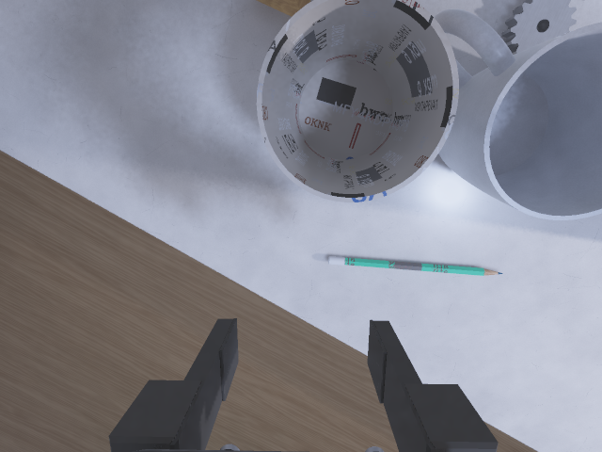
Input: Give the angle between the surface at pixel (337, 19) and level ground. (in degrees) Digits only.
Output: 89
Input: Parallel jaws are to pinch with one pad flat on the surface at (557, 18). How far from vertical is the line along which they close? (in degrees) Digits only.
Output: 0
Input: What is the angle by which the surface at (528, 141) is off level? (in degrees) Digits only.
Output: 0
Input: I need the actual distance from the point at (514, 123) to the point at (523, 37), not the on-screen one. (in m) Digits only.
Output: 0.05
